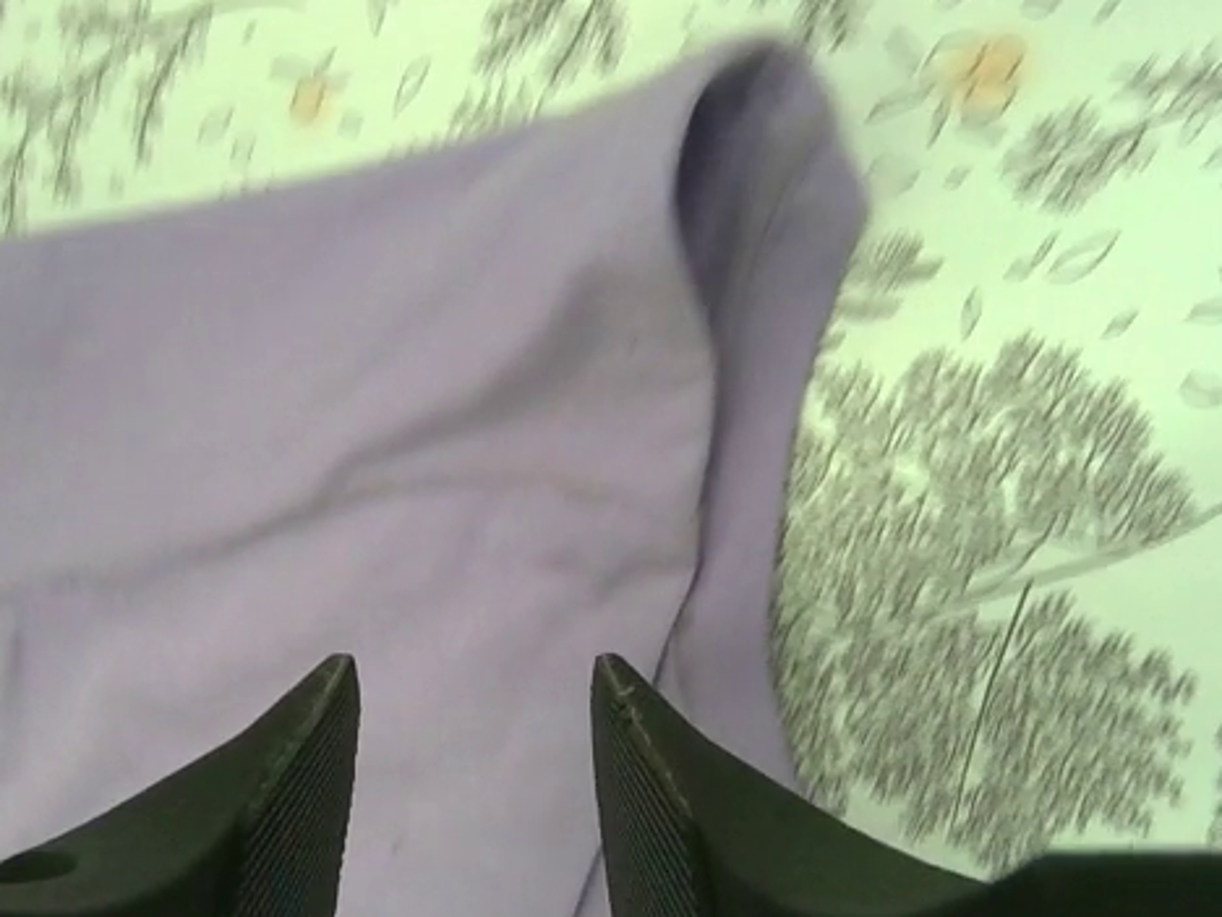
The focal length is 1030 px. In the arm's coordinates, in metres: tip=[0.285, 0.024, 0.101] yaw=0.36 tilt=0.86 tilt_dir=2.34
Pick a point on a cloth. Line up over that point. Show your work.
Cloth: pixel (14, 515)
Going straight down, the gripper lands at: (645, 596)
Gap right in the picture ≈ -0.195 m
Gap up in the picture ≈ 0.011 m
Picture right, in the arm's axes = (cos(yaw), sin(yaw)) = (cos(0.36), sin(0.36)) = (0.936, 0.352)
Picture up, in the arm's axes = (-sin(yaw), cos(yaw)) = (-0.352, 0.936)
Move = gap right · picture right + gap up · picture up = -0.195 · (0.936, 0.352) + 0.011 · (-0.352, 0.936) = (-0.186, -0.058) m
Goal = tip + move = (0.285, 0.024) + (-0.186, -0.058) = (0.099, -0.034) m
Distance to move = √((-0.186)² + (-0.058)²) = 0.195 m
Lined up already (within 0.02 m)? 0.195 ≥ 0.02, so no
